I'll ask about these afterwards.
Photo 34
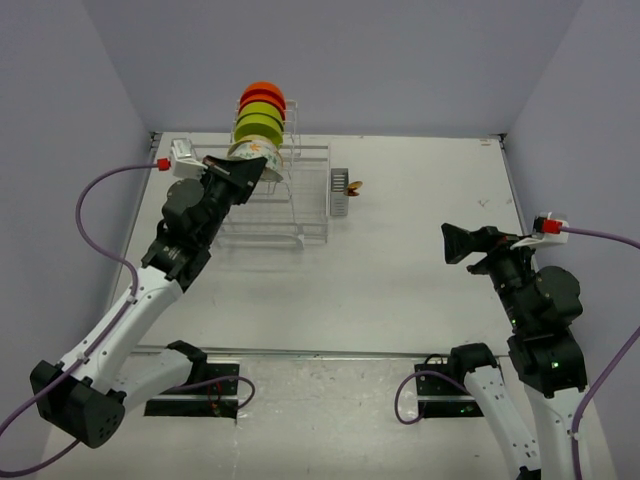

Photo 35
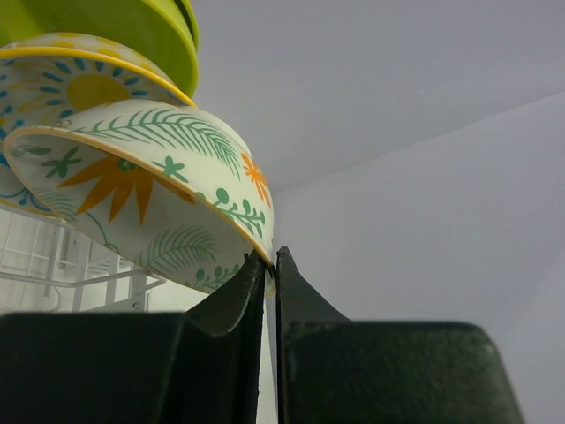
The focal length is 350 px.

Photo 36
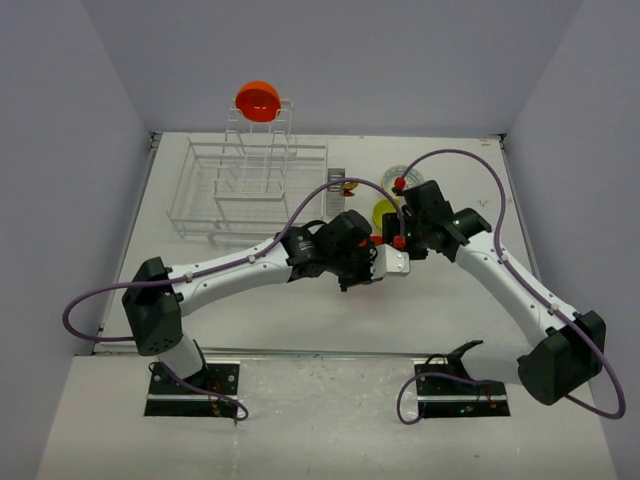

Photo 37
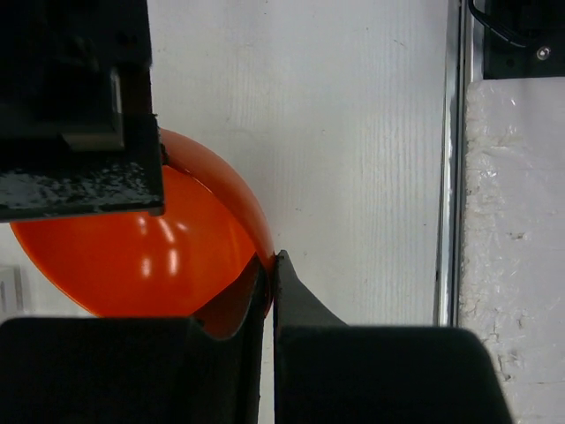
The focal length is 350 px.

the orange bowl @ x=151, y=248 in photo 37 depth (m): 0.179
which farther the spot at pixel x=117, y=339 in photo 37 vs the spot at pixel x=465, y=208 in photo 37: spot at pixel x=465, y=208 in photo 37
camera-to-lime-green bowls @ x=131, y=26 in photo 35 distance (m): 0.194
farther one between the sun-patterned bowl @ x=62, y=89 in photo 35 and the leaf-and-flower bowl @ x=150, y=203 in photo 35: leaf-and-flower bowl
